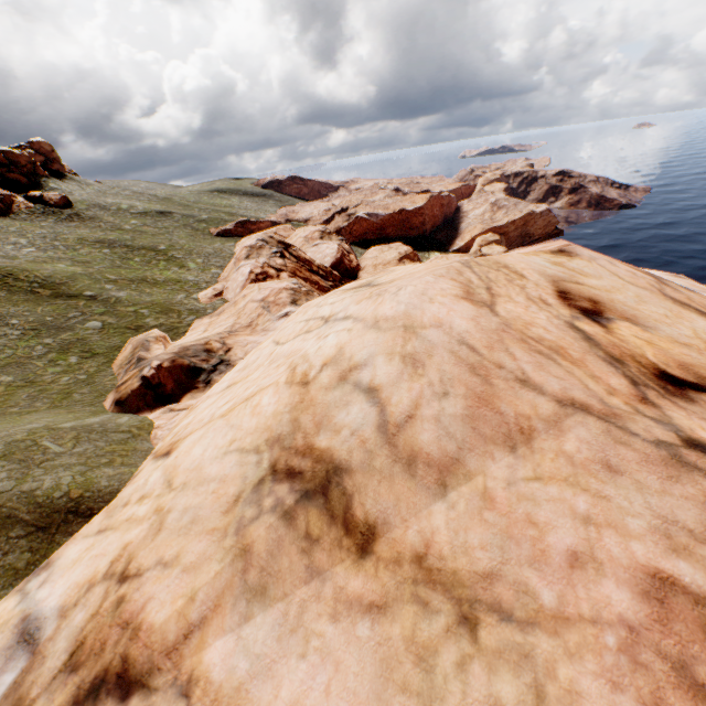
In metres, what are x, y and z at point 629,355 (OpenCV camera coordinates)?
(3.47, 0.03, 4.43)

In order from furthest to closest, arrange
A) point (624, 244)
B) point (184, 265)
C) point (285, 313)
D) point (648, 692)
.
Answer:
point (624, 244) → point (184, 265) → point (285, 313) → point (648, 692)

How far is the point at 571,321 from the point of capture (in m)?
4.90

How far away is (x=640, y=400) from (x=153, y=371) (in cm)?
2430

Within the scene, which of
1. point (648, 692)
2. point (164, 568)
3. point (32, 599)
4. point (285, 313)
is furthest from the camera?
point (285, 313)

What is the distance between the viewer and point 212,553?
3.18 metres

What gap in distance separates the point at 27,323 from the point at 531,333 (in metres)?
38.5

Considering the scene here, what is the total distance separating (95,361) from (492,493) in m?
32.2

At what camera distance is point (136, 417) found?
69.1ft

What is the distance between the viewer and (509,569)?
262 centimetres

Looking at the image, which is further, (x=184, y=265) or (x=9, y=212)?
(x=9, y=212)

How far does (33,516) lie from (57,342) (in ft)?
67.5

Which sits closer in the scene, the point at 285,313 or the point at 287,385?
the point at 287,385

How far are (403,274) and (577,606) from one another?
5738 mm

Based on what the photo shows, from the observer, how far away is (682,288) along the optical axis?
7.97m

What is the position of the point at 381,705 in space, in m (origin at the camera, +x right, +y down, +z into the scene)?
(0.18, 2.25, 2.25)

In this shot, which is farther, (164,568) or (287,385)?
(287,385)

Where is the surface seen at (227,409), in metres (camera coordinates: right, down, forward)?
(-1.78, 0.81, 5.02)

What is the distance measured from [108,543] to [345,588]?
9.44ft

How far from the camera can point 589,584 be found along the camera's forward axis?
2.44 m

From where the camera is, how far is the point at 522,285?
219 inches

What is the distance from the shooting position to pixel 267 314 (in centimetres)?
3031

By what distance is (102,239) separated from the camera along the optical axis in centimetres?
5231
